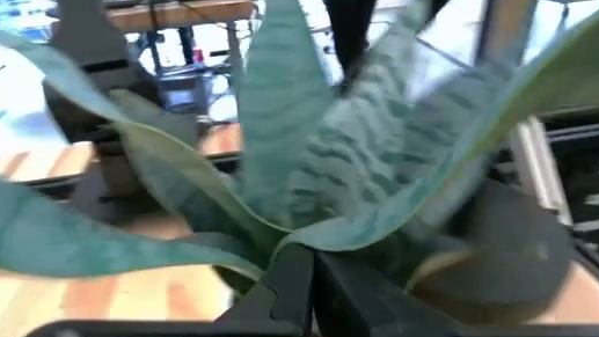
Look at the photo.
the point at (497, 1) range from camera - 9.2in
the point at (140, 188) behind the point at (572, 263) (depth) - 4.0in
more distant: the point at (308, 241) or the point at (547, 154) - the point at (547, 154)
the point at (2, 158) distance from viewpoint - 19.5in
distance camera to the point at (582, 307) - 10.2in
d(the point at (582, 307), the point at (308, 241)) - 10.2in
